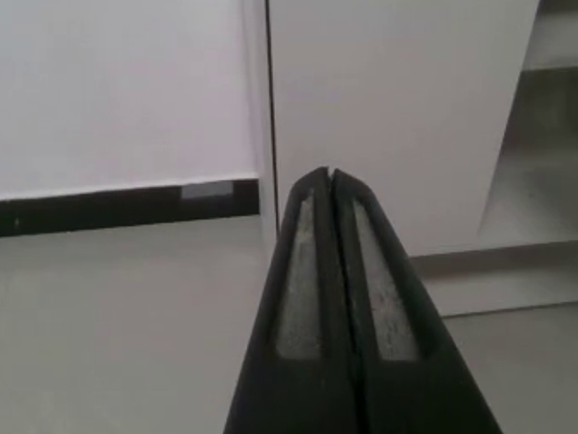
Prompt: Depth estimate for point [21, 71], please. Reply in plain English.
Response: 649 mm, roughly.

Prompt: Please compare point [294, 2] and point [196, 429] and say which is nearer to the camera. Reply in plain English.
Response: Pretty sure it's point [294, 2].

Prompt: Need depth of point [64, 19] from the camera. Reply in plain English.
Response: Approximately 621 mm.

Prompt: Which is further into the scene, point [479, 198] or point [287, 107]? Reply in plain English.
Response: Point [479, 198], by depth.

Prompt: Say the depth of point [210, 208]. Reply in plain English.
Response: Depth: 799 mm.

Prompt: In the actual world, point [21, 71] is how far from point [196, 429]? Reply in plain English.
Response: They're about 455 mm apart.

